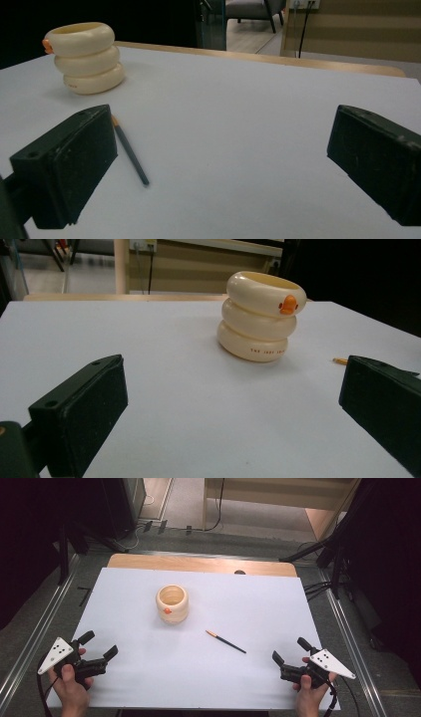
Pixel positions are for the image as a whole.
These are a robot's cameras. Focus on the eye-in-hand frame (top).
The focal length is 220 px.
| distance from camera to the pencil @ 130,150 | 235 mm |
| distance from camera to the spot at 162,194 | 193 mm |
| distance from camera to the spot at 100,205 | 189 mm |
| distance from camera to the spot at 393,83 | 323 mm |
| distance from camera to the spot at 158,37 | 1541 mm |
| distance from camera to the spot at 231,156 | 224 mm |
